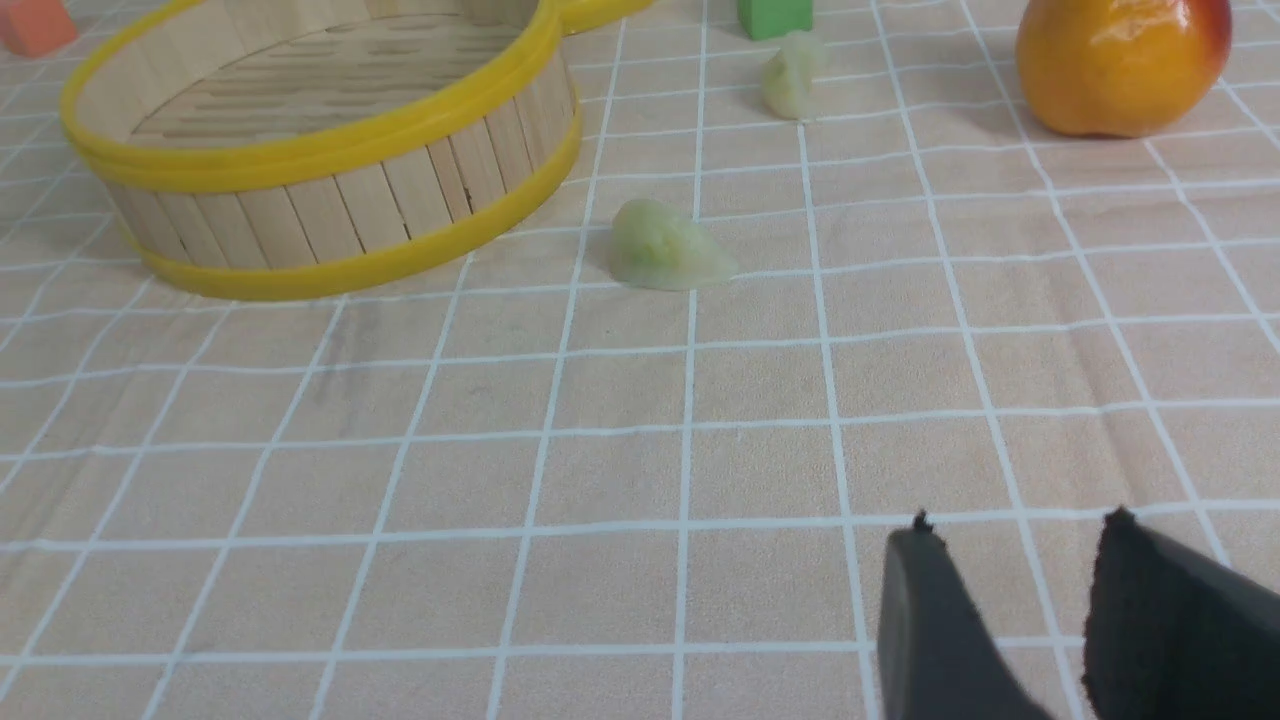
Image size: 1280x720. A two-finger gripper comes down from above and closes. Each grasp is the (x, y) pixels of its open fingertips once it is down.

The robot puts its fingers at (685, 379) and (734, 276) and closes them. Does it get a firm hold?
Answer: No

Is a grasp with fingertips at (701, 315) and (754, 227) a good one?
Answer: No

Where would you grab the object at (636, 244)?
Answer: [[623, 305], [698, 216]]

